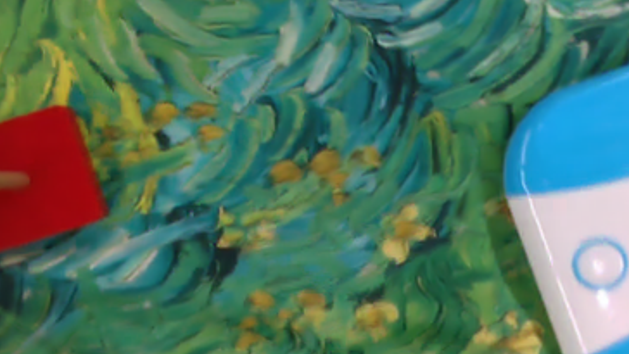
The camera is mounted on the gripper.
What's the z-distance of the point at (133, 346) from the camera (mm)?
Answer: Looks like 406 mm.
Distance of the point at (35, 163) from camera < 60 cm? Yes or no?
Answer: yes
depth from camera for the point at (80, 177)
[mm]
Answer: Its depth is about 396 mm.
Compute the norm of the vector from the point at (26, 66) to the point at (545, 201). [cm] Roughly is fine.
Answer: They're about 26 cm apart.
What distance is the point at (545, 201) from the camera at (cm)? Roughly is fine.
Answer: Depth: 38 cm.
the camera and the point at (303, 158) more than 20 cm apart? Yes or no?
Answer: yes
